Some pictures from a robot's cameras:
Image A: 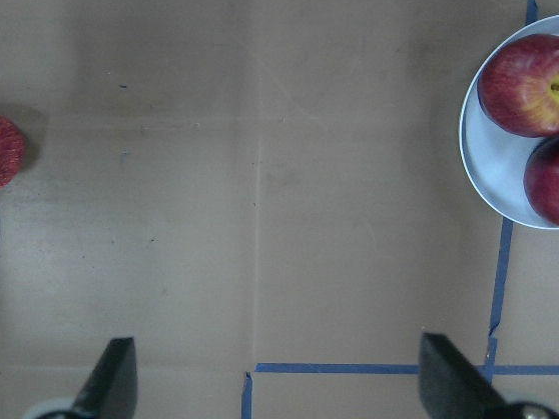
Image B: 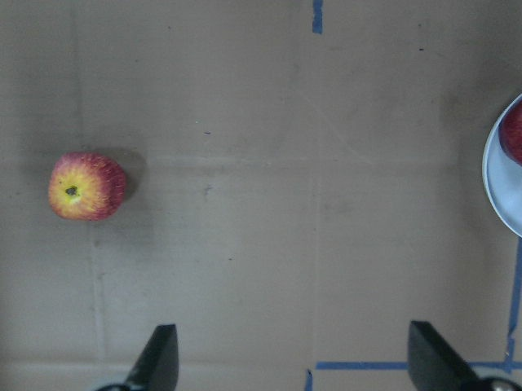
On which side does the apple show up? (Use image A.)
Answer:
Right.
